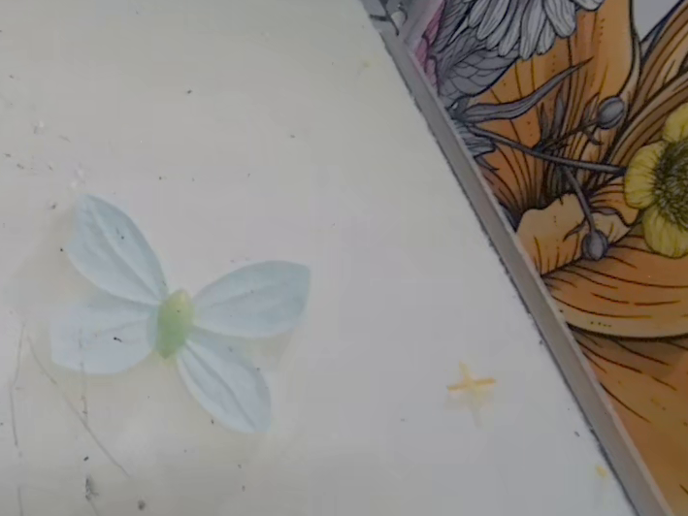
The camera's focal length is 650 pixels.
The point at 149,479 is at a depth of 20.2 cm.
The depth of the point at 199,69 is 35.5 cm.
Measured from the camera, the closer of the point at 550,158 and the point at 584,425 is the point at 584,425.
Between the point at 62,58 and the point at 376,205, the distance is 17.1 cm.
